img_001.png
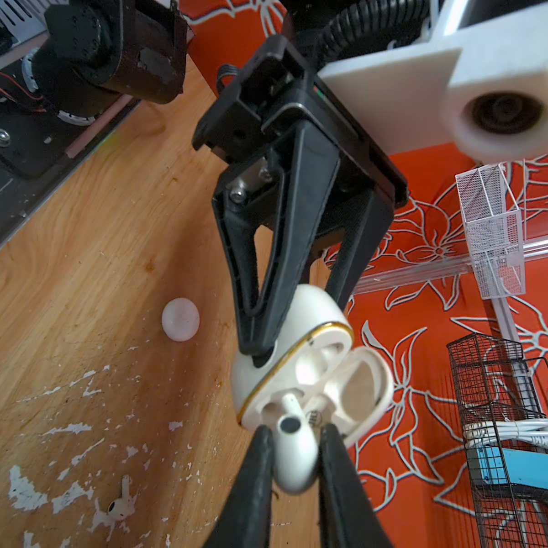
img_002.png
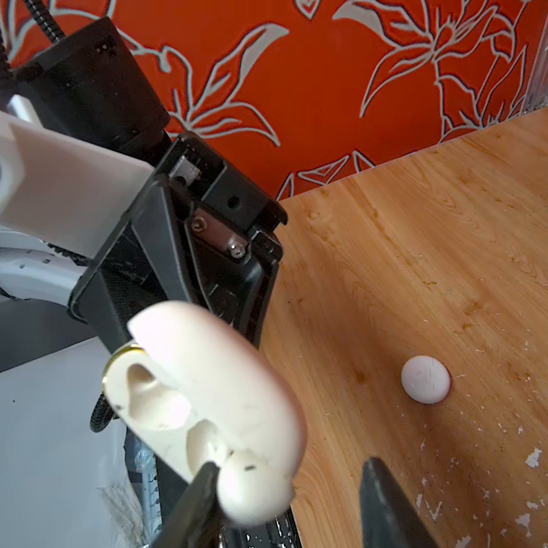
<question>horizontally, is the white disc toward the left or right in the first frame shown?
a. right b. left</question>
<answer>b</answer>
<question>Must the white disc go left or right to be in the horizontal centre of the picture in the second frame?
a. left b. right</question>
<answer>a</answer>
